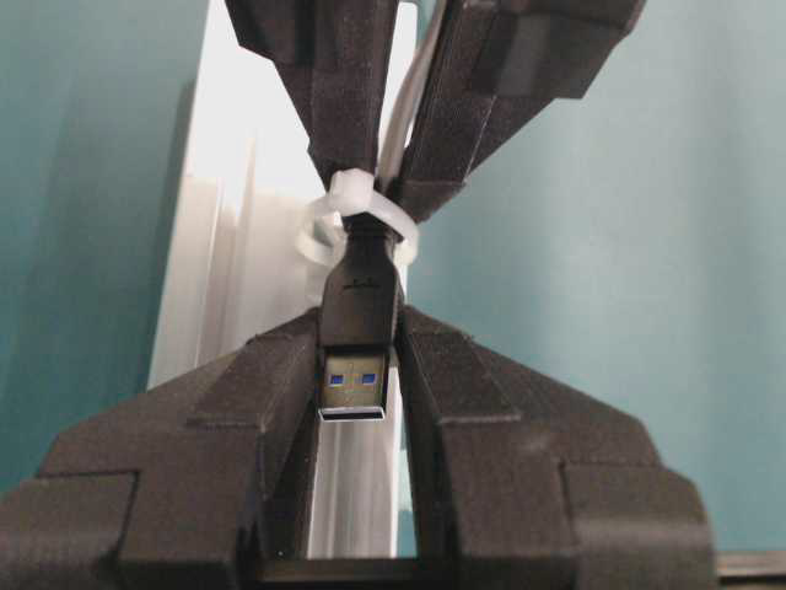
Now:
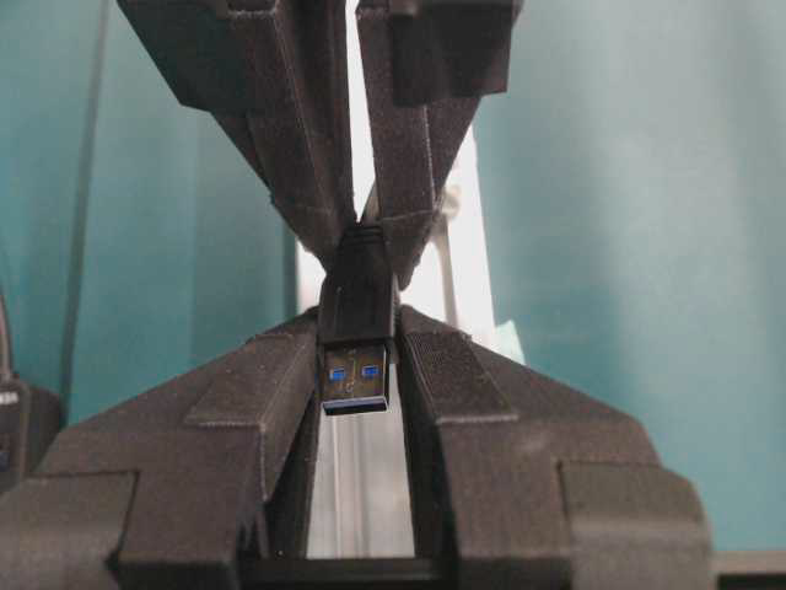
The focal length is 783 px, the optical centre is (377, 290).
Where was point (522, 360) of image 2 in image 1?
hidden
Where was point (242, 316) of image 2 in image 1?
[84, 385]
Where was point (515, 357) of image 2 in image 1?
hidden
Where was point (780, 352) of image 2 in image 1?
[743, 540]
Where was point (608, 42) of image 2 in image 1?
[593, 122]
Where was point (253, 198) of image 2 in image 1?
[129, 230]
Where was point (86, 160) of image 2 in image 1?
out of view
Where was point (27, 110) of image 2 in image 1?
out of view
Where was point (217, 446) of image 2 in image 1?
on the gripper
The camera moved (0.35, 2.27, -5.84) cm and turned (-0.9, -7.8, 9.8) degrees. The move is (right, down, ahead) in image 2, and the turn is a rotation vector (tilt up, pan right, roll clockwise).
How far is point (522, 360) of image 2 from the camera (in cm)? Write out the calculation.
In image 1: hidden, so can't triangulate
Depth ≈ 25.4 cm
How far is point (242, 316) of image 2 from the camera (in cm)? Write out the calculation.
In image 1: (84, 385)
Lens distortion: small
With the camera's turn undone = (84, 385) rotated by (0.9, 7.8, -9.8) degrees = (219, 407)
Parallax in y = 407 − 316 = 91 px
Pixels from centre = 407 − 290 = 117 px
Depth = (focal length × move down − pixels from centre × move ahead) ÷ parallax = (783 × 2.27 − 117 × (-5.84)) ÷ 91 = (1777.41 − (-683.28)) ÷ 91 = 2460.69 ÷ 91 = 27.0 cm
